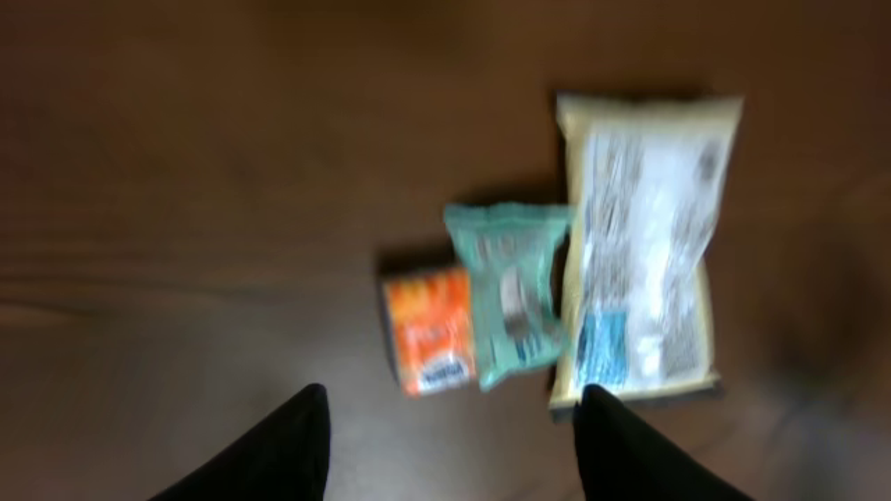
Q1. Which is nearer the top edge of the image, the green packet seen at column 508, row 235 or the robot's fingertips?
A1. The green packet seen at column 508, row 235.

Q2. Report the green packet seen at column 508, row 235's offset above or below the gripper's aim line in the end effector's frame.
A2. 45 millimetres down.

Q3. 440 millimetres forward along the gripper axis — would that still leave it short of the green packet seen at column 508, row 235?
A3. No.

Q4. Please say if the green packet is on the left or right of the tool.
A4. Right.

